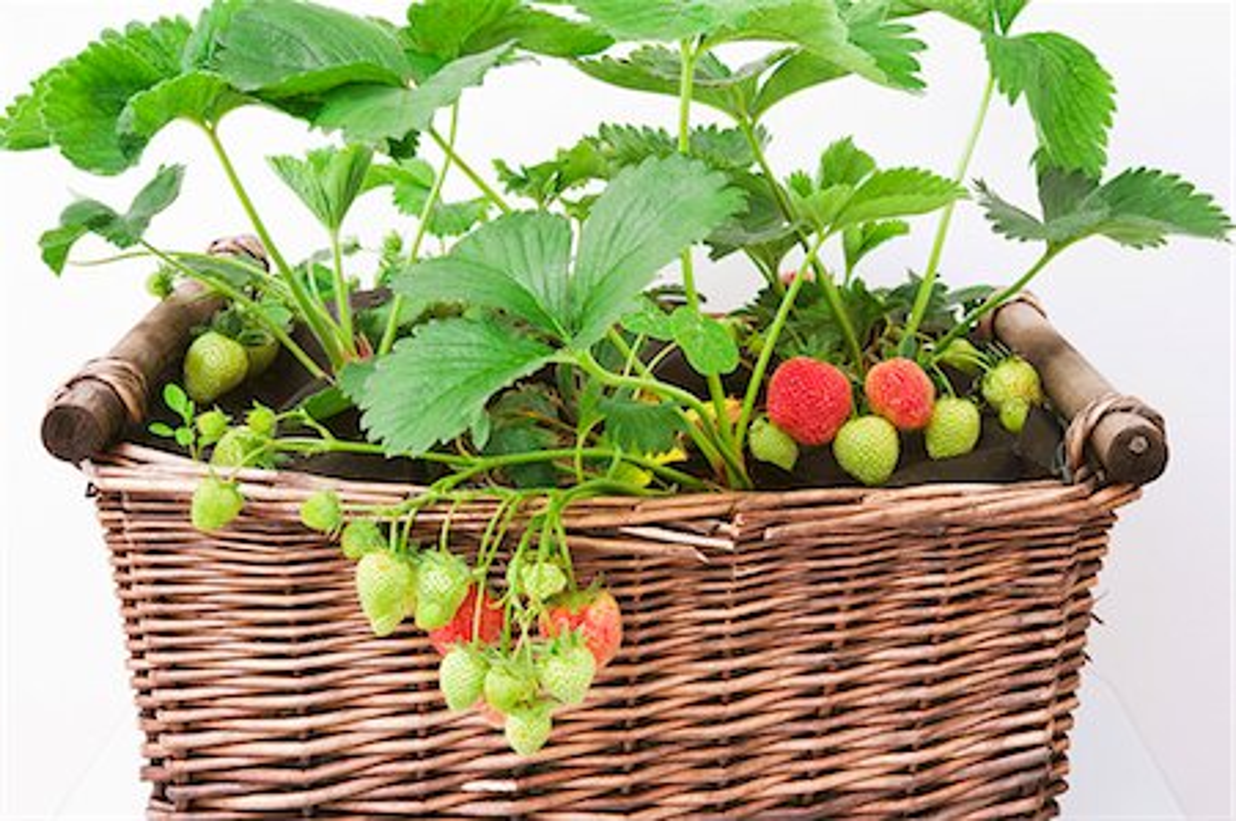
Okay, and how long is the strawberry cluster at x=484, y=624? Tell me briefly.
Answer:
Looks like 11.2 centimetres.
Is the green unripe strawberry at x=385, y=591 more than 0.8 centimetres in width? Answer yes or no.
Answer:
Yes.
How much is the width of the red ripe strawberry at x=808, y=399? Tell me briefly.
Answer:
Around 3.0 centimetres, I'd say.
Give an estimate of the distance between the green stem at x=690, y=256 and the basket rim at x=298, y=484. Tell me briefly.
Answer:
Just about 16.5 centimetres.
